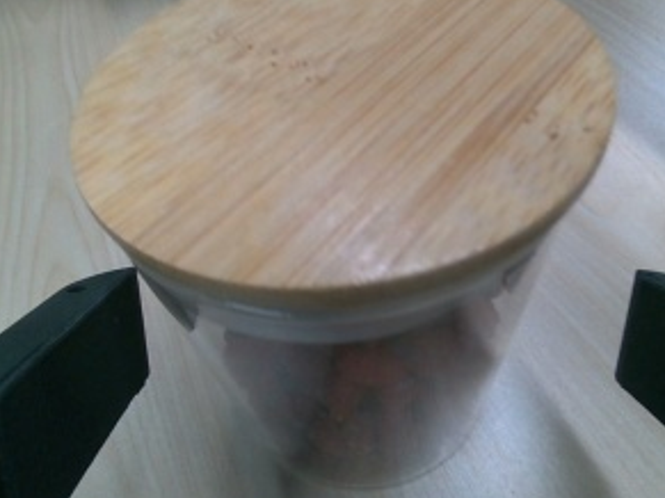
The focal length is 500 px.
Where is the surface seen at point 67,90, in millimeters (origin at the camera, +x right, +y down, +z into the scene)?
(-124, -75, 233)

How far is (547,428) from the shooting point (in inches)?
4.72

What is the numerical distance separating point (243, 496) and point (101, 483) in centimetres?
3.7

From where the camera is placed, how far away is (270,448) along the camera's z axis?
0.398 feet

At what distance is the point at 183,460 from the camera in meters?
0.124

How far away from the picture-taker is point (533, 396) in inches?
4.92

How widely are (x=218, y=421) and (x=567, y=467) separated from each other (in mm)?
86

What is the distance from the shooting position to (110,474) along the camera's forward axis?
124 mm

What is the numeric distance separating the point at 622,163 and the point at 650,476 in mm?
103

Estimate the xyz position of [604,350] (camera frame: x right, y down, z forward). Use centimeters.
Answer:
(7.2, 2.7, 13.0)

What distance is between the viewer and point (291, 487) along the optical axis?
0.388 ft

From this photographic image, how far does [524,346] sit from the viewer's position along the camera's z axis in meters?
0.133

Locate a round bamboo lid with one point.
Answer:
[343, 126]

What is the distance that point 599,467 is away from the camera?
113 millimetres

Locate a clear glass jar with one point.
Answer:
(355,400)

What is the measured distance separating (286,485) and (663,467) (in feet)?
0.287
